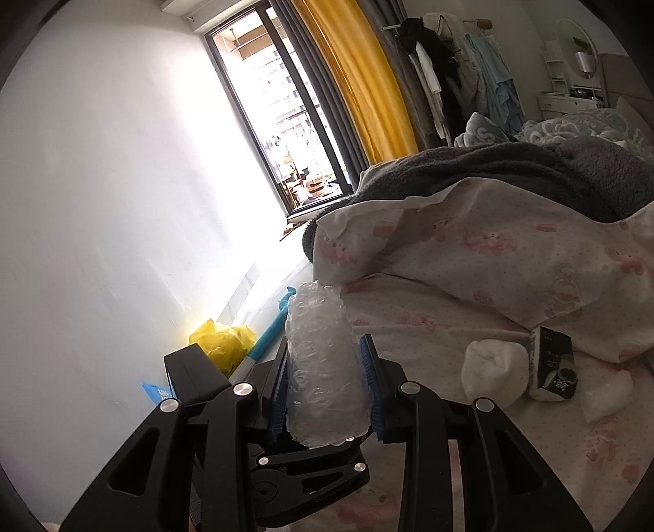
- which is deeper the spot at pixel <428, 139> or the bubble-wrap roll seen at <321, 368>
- The spot at pixel <428, 139> is the farther one.
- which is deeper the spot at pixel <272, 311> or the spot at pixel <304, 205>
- The spot at pixel <304, 205> is the farther one.
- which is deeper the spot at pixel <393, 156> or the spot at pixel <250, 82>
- The spot at pixel <250, 82> is the farther one.
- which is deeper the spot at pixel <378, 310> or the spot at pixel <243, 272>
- The spot at pixel <243, 272> is the farther one.
